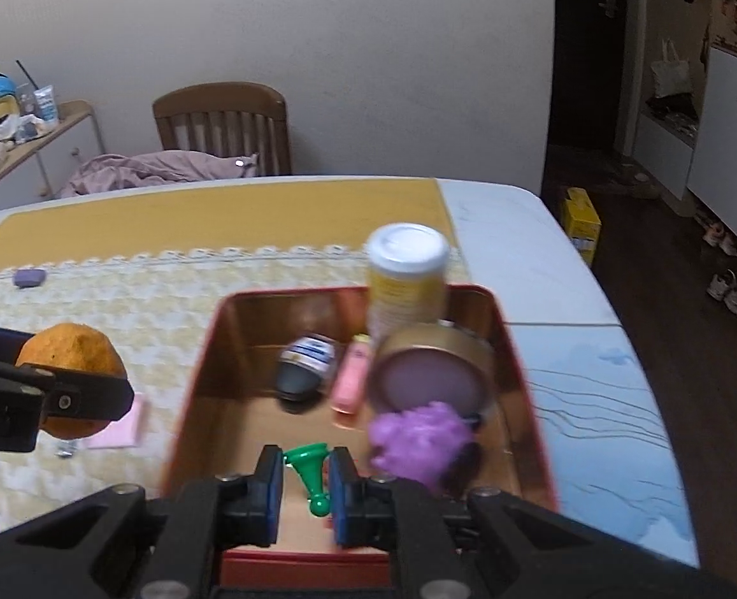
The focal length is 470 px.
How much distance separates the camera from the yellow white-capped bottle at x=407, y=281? 24.9 cm
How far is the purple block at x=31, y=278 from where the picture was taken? 44.2 cm
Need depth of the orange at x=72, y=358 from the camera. 16.1 cm
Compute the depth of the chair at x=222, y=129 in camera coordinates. 118.5 cm
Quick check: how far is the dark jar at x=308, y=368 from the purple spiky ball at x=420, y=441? 10.7 cm
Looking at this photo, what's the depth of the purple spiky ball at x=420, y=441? 23.0 cm
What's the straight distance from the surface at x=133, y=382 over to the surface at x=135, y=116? 114.3 cm
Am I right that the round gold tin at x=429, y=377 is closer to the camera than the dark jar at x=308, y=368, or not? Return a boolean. true
